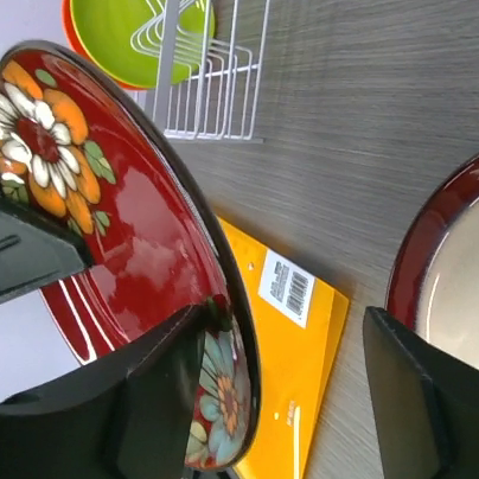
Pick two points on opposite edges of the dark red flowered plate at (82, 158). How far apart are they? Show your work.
Real span ~ 14.7 cm
Opposite edges: (22, 44), (232, 462)
Span in the image = sqrt((232 - 22)**2 + (462 - 44)**2) = 468 px
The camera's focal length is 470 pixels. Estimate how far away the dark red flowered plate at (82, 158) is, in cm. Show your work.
Distance = focal length * real span / span in the image = 470 * 14.7 / 468 = 14.8 cm
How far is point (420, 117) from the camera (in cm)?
28.5
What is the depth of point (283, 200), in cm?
40.8
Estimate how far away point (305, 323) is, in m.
0.348
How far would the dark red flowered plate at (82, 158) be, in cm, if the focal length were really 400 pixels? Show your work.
Distance = focal length * real span / span in the image = 400 * 14.7 / 468 = 12.6 cm
